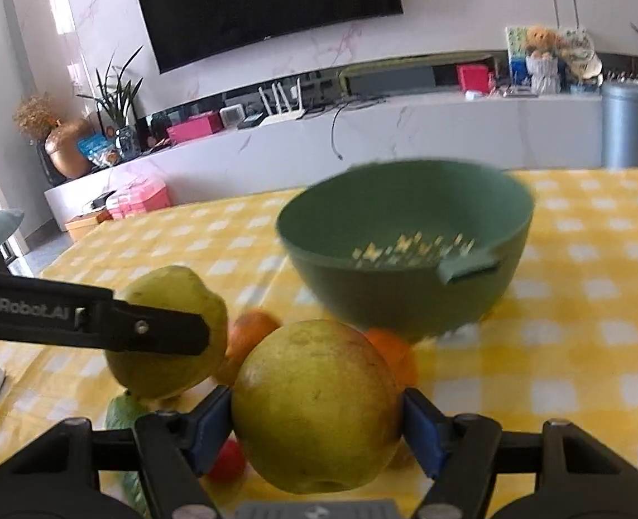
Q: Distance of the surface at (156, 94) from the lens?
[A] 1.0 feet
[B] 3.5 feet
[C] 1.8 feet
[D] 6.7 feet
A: [D] 6.7 feet
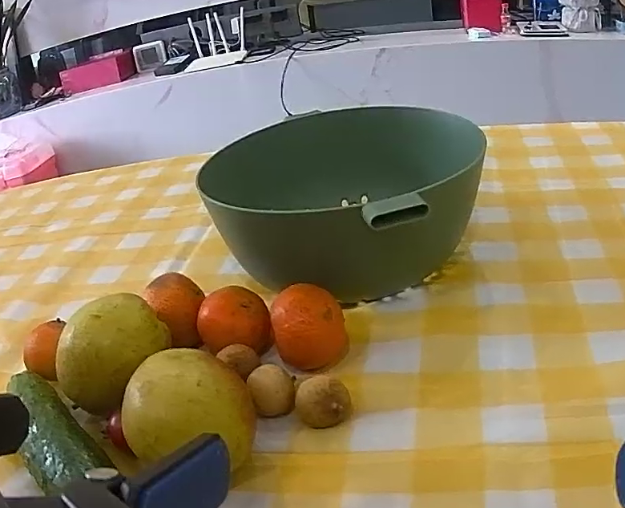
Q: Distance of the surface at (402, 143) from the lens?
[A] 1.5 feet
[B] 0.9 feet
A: [A] 1.5 feet
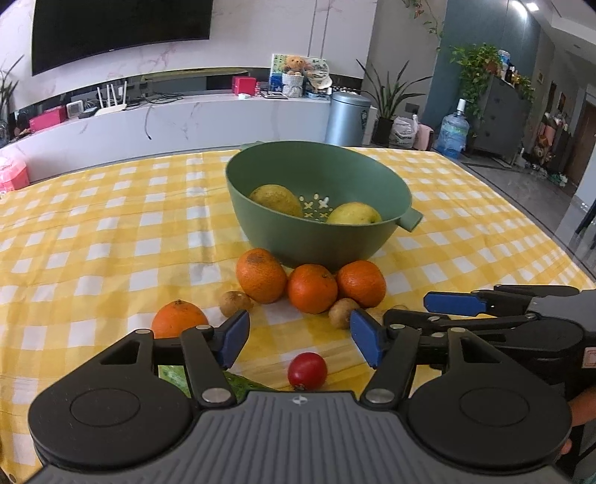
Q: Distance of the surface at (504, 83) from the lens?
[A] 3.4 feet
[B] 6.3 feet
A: [B] 6.3 feet
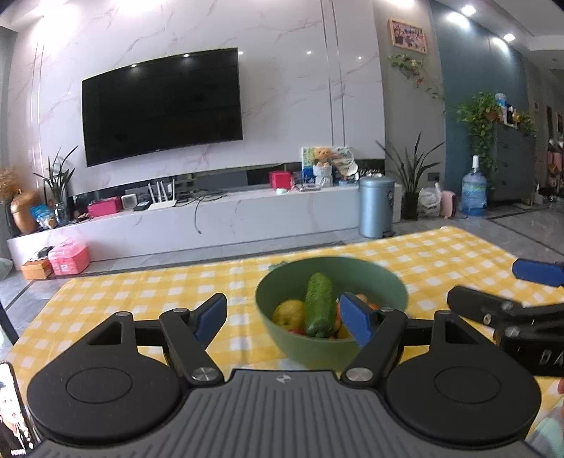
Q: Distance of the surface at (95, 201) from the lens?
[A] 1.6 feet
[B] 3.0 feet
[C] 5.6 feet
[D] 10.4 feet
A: [C] 5.6 feet
